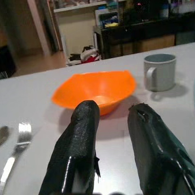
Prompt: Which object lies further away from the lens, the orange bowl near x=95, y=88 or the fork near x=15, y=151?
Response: The orange bowl.

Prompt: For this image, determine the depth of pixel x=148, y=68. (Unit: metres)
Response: 0.386 m.

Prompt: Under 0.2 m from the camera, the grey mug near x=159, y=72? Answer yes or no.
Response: No.

